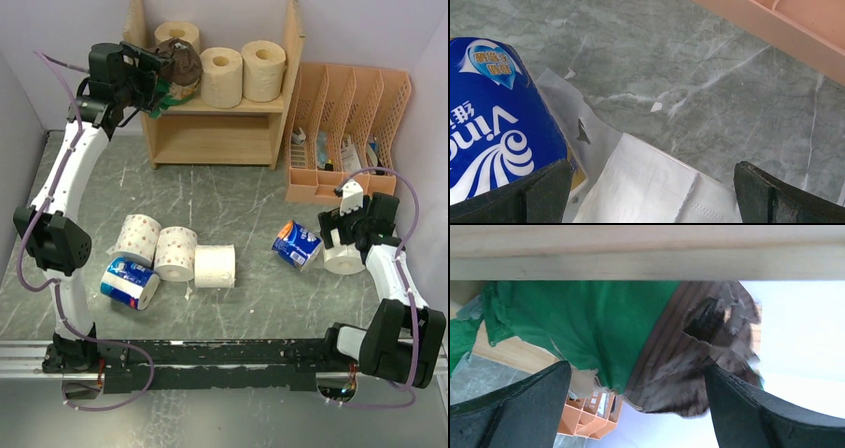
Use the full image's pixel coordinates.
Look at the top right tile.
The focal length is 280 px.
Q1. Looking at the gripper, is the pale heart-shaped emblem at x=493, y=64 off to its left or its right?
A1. left

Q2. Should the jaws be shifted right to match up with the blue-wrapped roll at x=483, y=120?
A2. no

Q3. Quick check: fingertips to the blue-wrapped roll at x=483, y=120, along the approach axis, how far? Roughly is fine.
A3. 0.01m

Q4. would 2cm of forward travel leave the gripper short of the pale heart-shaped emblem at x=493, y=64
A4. yes

